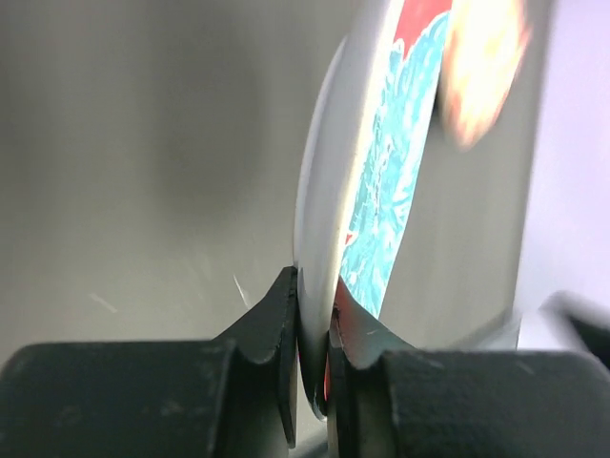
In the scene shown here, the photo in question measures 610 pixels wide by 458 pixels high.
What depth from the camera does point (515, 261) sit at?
0.763 metres

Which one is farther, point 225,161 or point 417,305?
point 417,305

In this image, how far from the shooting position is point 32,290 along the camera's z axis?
0.760 ft

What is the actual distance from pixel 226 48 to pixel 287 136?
0.088 m

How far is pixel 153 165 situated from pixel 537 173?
77.4 cm

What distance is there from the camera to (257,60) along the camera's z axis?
306mm

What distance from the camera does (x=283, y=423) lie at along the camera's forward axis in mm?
81

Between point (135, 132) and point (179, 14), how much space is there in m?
0.089

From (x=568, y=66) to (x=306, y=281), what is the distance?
0.844m

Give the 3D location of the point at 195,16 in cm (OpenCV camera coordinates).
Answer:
(-8.3, -15.4, 26.7)

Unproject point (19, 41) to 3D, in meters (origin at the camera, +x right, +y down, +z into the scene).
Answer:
(-0.163, -0.106, 0.207)

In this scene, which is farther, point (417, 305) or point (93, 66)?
point (417, 305)

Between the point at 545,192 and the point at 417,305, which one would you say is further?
the point at 545,192

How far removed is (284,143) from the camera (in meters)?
0.337

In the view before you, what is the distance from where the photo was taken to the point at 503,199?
67.4 centimetres

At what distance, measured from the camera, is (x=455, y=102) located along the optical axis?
43.2 centimetres

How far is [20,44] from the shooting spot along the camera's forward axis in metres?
0.208
